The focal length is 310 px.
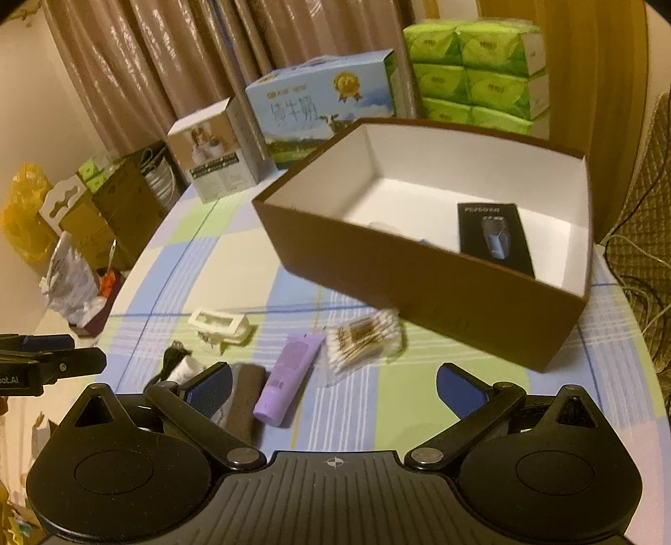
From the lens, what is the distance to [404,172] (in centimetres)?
47.7

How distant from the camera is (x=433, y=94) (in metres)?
0.530

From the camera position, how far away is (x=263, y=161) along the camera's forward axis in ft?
2.207

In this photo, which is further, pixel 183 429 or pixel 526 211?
pixel 526 211

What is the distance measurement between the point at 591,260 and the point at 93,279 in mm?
1386

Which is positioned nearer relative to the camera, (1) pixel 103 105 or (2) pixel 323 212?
(2) pixel 323 212

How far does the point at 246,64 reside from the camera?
1.094 m

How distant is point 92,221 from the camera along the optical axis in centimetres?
92.7

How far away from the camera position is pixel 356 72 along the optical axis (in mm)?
425

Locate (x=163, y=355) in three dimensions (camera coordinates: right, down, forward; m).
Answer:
(-0.237, 0.091, 0.384)

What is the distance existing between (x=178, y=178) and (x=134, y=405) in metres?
1.770

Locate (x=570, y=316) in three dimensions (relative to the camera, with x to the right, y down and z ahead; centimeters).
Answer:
(16.8, 1.8, 17.6)

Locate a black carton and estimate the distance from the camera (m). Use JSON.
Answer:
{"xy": [495, 239], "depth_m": 0.305}

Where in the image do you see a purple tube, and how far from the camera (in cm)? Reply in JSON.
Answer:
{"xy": [289, 377], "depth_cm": 29.5}

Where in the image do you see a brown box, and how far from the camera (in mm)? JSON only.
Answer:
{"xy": [420, 285], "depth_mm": 268}

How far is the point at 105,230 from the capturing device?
0.970 metres

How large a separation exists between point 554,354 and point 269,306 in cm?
32.4

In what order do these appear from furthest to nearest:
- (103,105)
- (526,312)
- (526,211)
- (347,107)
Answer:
(103,105) → (347,107) → (526,211) → (526,312)

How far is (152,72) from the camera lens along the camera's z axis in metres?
1.088

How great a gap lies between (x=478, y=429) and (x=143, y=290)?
57.1 cm
